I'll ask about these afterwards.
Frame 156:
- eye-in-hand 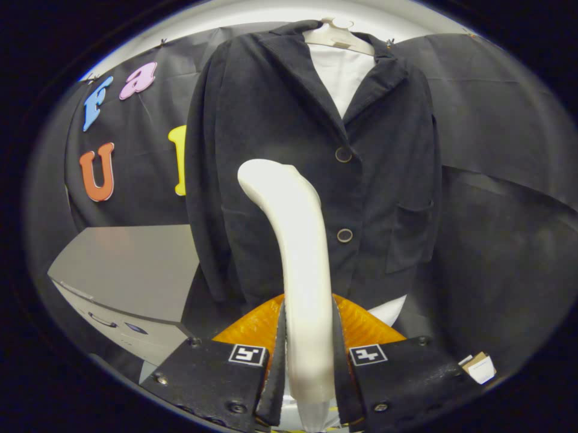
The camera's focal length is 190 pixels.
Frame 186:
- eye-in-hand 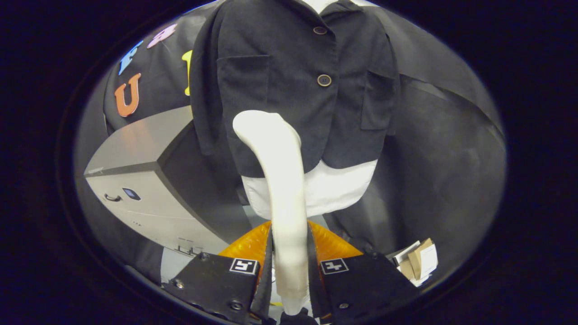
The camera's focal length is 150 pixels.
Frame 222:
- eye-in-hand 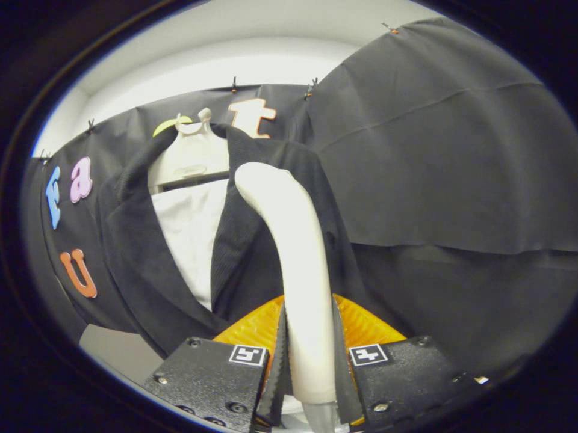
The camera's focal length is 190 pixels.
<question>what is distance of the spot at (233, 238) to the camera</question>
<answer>201mm</answer>
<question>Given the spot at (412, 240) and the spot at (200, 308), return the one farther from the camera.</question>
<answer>the spot at (412, 240)</answer>
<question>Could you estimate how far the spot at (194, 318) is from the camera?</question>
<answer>174mm</answer>
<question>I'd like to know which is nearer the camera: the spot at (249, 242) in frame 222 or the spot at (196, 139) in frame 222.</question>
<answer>the spot at (249, 242) in frame 222</answer>
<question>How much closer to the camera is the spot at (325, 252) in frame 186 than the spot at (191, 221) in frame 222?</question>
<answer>134mm</answer>
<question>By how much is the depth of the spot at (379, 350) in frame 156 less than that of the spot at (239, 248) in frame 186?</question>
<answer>29mm</answer>
